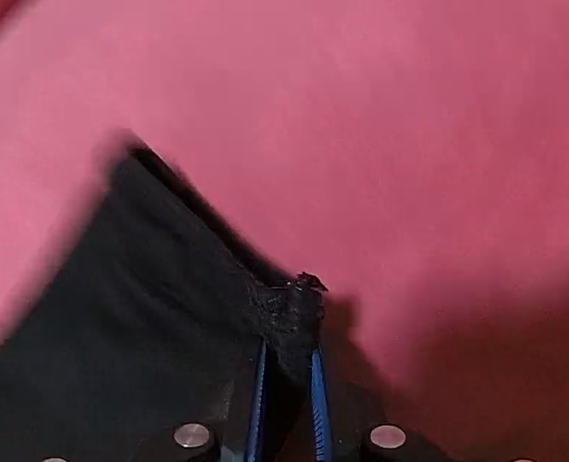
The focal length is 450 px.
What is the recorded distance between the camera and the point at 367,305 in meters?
0.145

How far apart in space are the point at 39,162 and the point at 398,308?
0.291 meters

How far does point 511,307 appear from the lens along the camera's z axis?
0.399 ft

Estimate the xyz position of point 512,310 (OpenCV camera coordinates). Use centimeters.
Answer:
(6.8, 2.4, 12.1)

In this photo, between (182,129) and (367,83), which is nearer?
(367,83)

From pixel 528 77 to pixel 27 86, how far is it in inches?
18.81

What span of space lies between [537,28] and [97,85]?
11.74 inches

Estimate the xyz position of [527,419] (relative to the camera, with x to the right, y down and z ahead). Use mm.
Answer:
(68, 53, 105)

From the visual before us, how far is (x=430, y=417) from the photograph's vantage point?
11.9cm

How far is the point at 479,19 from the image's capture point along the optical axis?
173 millimetres

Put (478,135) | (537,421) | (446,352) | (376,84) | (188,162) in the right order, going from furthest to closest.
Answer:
1. (188,162)
2. (376,84)
3. (478,135)
4. (446,352)
5. (537,421)

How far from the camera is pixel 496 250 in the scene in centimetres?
13.1

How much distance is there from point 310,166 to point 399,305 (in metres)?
0.069

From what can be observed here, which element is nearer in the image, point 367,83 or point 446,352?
point 446,352

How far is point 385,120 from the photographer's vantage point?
0.568 feet

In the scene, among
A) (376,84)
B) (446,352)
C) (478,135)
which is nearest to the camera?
(446,352)

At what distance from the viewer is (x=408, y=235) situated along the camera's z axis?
14.8 cm

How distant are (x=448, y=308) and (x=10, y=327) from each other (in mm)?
234

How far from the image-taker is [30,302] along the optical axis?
225mm

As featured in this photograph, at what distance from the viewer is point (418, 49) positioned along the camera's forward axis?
0.592 ft

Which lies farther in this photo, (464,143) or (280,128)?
(280,128)

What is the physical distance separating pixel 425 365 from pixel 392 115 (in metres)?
0.098

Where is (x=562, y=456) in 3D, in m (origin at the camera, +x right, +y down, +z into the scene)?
(0.076, 0.062, 0.095)
